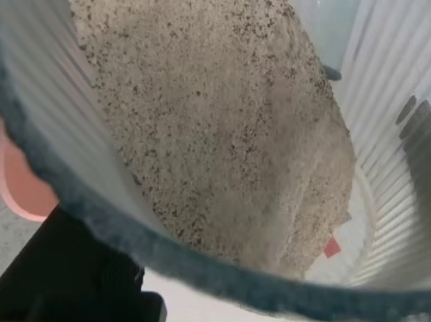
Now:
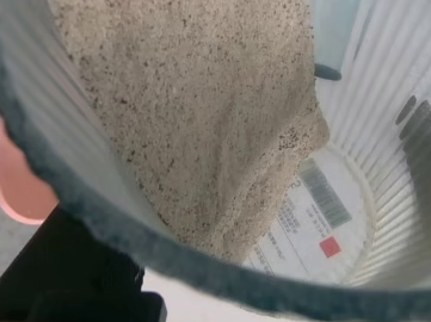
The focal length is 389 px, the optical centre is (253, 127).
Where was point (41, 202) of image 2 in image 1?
[42, 198]
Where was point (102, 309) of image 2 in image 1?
on the gripper
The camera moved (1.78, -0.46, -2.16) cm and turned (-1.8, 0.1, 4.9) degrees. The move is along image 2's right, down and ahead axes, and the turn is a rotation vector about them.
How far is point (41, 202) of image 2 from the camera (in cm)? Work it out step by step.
Same point in image 1: (42, 198)
Lens distortion: small
With the camera's turn undone = (42, 198) rotated by (1.8, -0.1, -4.9) degrees = (49, 203)
Shift in x = 49 − 41 = 8 px, too small to triangulate
Estimated depth ≈ 21.1 cm
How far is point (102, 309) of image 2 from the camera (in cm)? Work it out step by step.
Same point in image 1: it moves with the camera, so can't triangulate
Estimated depth ≈ 7.0 cm
